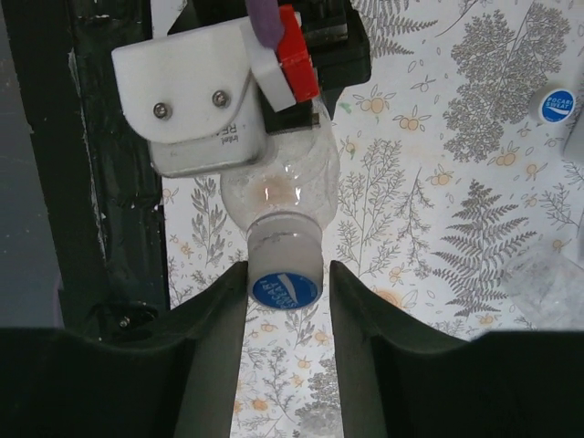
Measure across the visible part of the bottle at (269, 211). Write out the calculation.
True size ~ 4.9 cm
Opposite edges: (233, 220), (337, 197)
Size in pixels = sqrt((337 - 233)**2 + (220 - 197)**2) = 107 px
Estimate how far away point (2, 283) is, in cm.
41.2
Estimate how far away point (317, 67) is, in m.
0.161
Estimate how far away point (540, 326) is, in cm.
39.5
